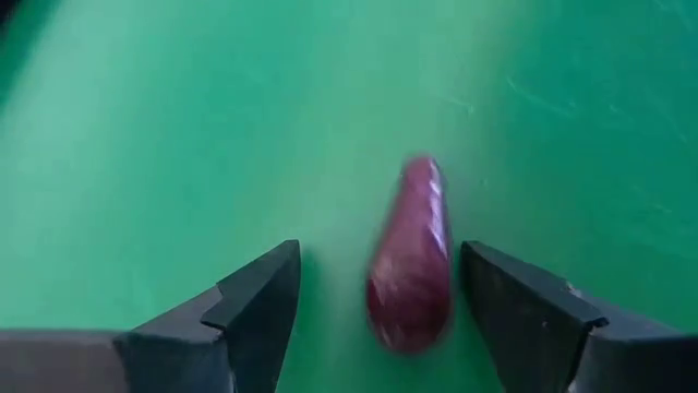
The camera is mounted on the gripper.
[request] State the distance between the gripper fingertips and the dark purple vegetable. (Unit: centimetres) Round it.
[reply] 2 cm
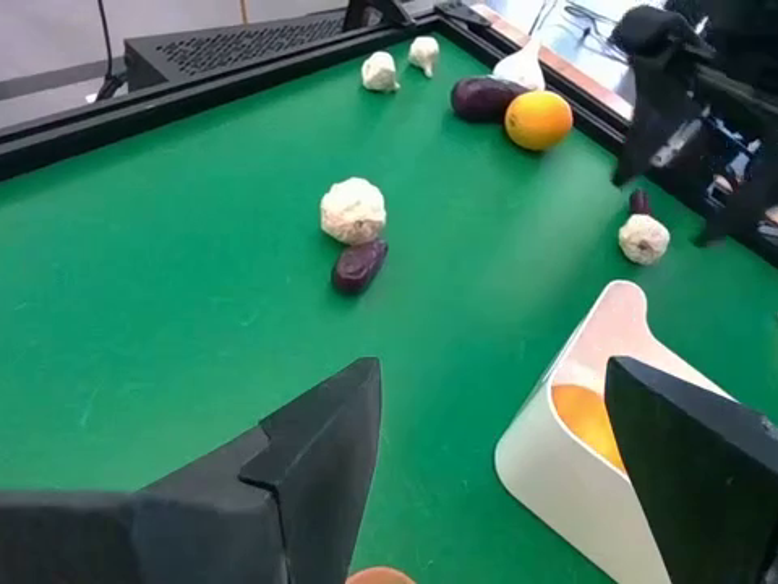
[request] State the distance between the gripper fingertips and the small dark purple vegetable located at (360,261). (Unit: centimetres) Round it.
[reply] 25 cm
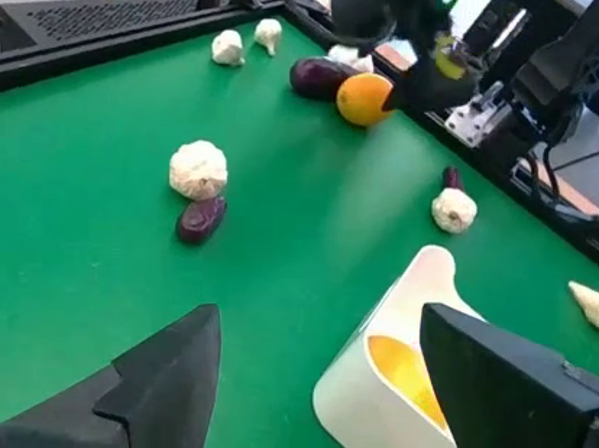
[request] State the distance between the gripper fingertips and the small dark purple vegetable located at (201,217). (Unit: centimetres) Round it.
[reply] 25 cm
